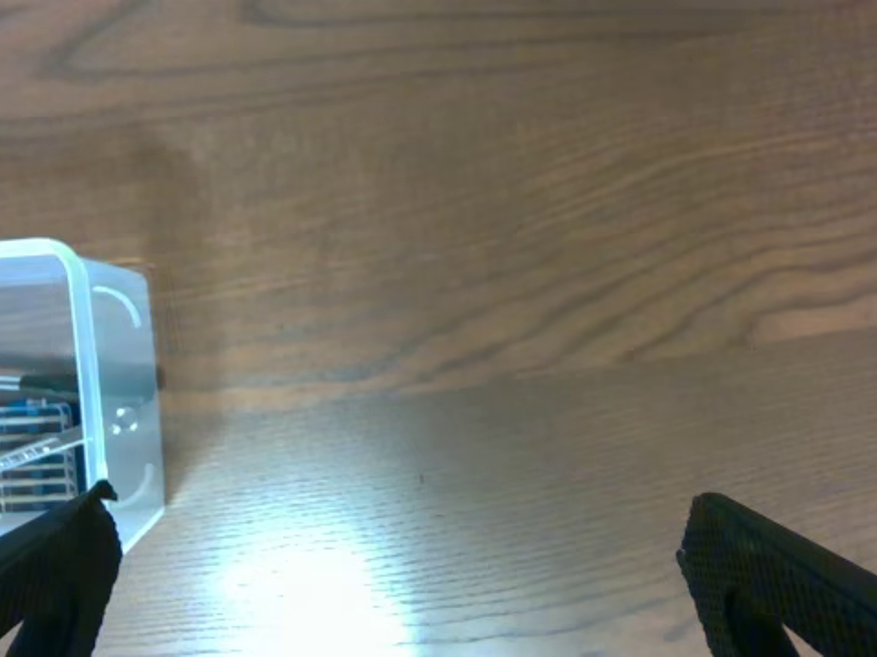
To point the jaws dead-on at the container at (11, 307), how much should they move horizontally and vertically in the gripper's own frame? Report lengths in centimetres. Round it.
26 left; 8 down
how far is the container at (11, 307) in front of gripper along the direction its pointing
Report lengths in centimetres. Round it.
29
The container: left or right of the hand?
left
